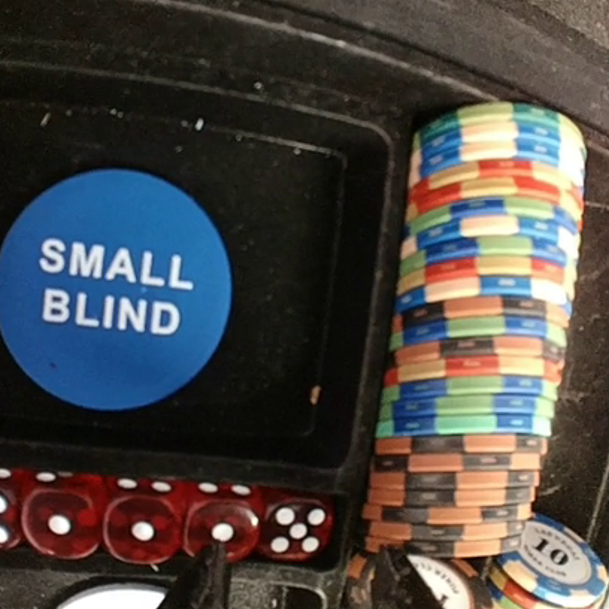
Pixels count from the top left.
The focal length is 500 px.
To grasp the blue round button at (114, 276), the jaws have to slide left.
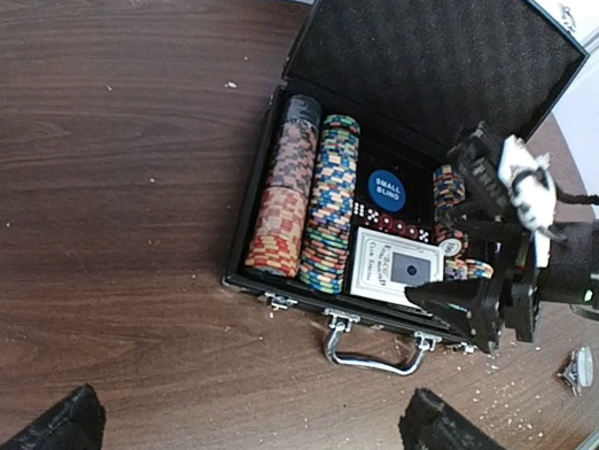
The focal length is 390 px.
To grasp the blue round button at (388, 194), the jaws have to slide right.
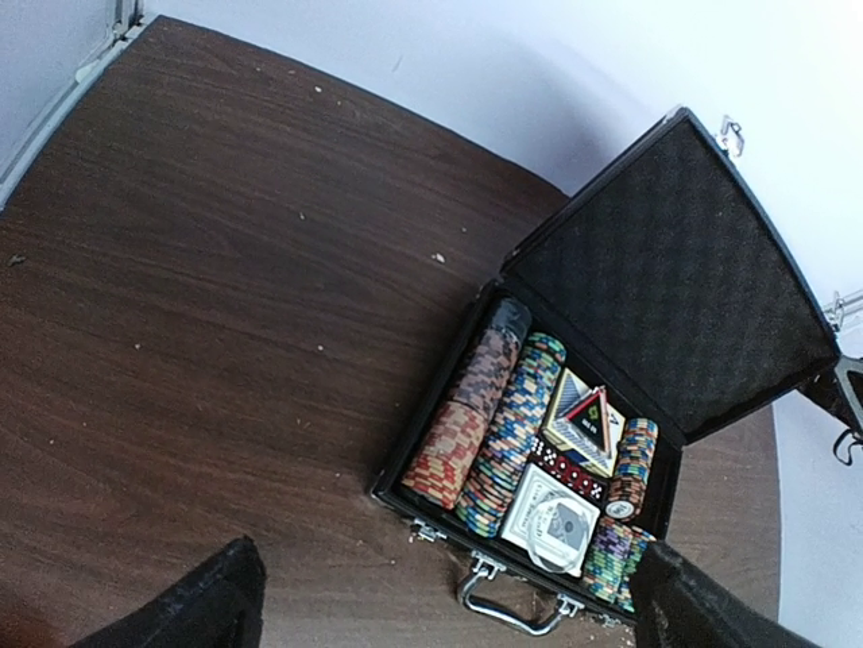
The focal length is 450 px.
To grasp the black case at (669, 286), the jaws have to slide right.
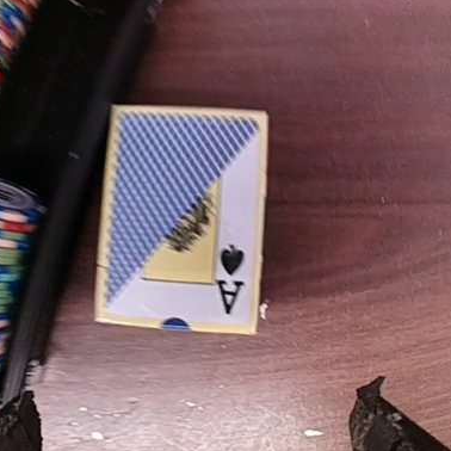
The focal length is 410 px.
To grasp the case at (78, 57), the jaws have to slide left.
